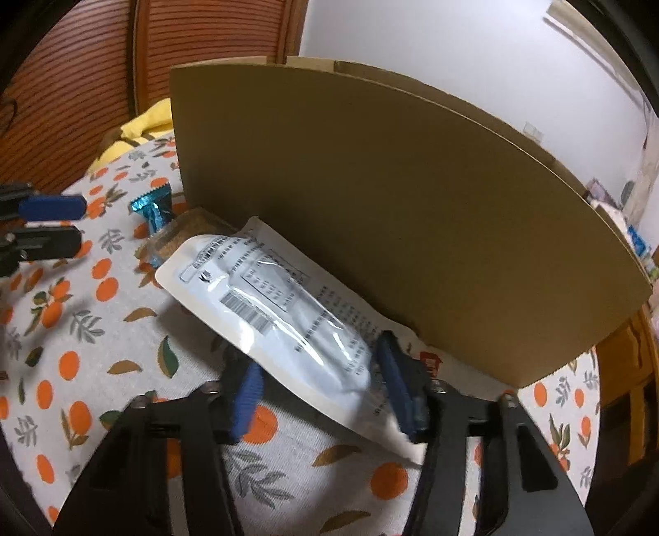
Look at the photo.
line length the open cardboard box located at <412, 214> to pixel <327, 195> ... 3.9 cm
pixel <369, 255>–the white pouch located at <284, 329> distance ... 5.4 cm
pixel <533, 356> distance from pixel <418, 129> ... 13.6 cm
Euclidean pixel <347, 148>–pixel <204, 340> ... 11.9 cm
